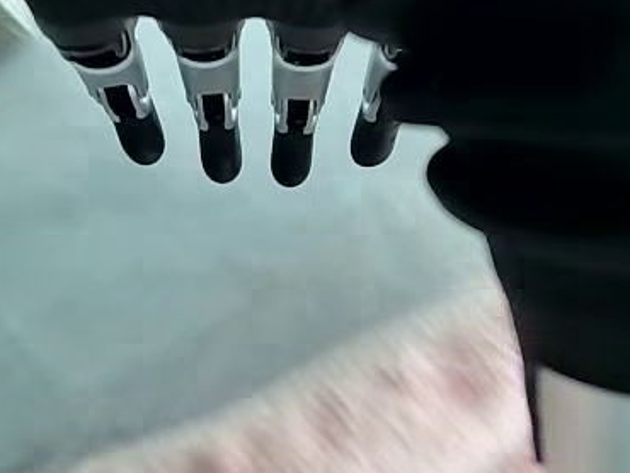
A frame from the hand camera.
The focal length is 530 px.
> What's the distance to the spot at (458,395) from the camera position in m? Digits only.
0.209
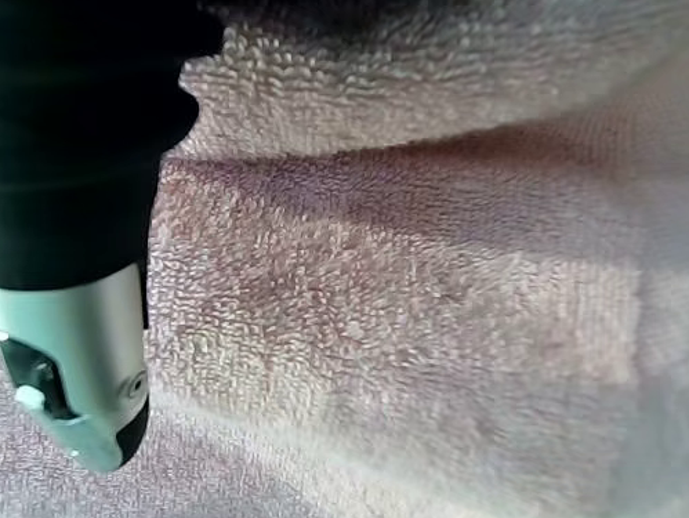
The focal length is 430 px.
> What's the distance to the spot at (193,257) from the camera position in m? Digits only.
0.107
